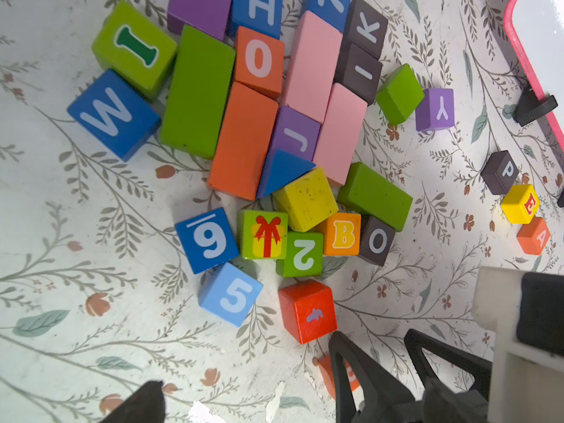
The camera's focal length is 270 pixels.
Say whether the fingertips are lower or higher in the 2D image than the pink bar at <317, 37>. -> lower
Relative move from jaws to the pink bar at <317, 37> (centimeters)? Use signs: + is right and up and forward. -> [+1.2, +11.9, +15.4]
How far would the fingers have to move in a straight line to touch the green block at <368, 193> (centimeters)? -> 15.0
